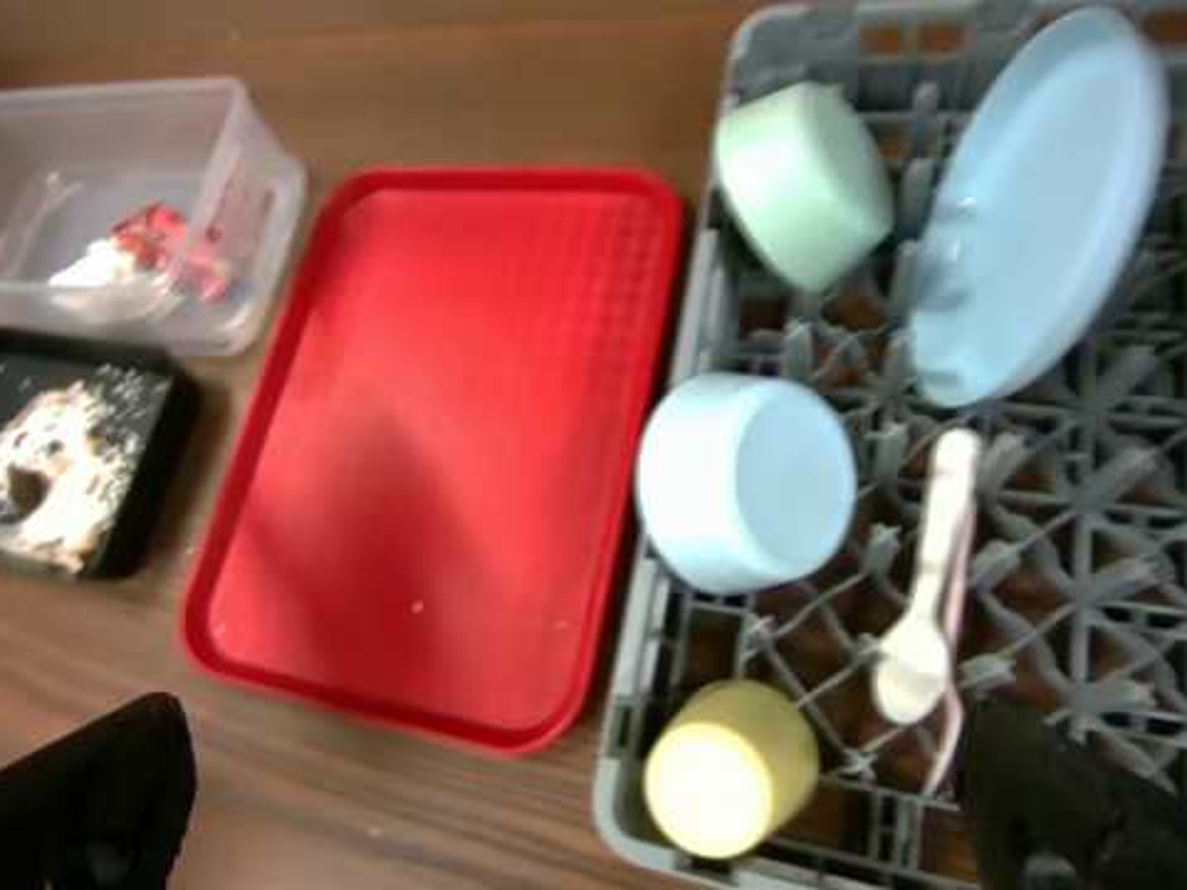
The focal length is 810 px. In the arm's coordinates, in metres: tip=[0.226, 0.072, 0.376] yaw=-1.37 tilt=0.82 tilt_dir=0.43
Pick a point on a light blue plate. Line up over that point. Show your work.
Light blue plate: at (1039, 199)
Where the gripper would land: (721, 746)
Error right in the image ~ 0.173 m
Error up in the image ~ 0.259 m
Image right, in the arm's axes = (cos(yaw), sin(yaw)) = (cos(-1.37), sin(-1.37)) = (0.199, -0.980)
Image up, in the arm's axes = (-sin(yaw), cos(yaw)) = (0.980, 0.199)
Move = error right * image right + error up * image up = 0.173 * (0.199, -0.980) + 0.259 * (0.980, 0.199) = (0.288, -0.118) m
Target = tip + move = (0.226, 0.072) + (0.288, -0.118) = (0.514, -0.046) m
Distance to move = sqrt(0.288**2 + (-0.118)**2) = 0.311 m
Already lined up (within 0.02 m)? 0.311 >= 0.02, so no
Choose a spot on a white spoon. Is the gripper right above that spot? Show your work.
White spoon: at (933, 594)
Where the gripper would land: (721, 746)
Error right in the image ~ 0.108 m
Error up in the image ~ 0.074 m
Image right, in the arm's axes = (cos(yaw), sin(yaw)) = (cos(-1.37), sin(-1.37)) = (0.199, -0.980)
Image up, in the arm's axes = (-sin(yaw), cos(yaw)) = (0.980, 0.199)
Move = error right * image right + error up * image up = 0.108 * (0.199, -0.980) + 0.074 * (0.980, 0.199) = (0.094, -0.091) m
Target = tip + move = (0.226, 0.072) + (0.094, -0.091) = (0.320, -0.019) m
Distance to move = sqrt(0.094**2 + (-0.091)**2) = 0.131 m
Lined up (within 0.02 m)? 0.131 >= 0.02, so no
